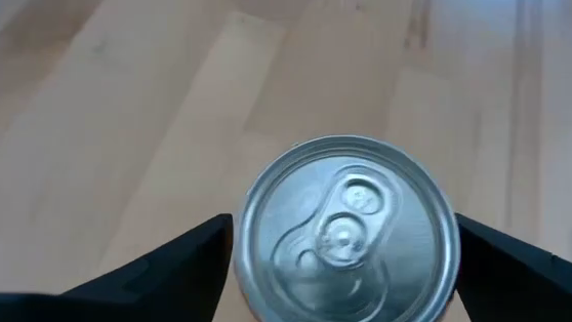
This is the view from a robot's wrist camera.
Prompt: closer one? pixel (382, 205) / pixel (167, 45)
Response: pixel (382, 205)

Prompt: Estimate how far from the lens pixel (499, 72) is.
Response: 260 mm

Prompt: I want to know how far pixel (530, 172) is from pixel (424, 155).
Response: 79 mm

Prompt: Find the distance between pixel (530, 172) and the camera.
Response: 227 mm

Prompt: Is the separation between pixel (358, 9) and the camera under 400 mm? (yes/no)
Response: yes

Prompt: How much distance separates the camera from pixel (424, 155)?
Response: 226 mm

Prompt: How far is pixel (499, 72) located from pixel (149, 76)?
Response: 268 mm

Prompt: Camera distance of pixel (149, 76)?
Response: 233 mm

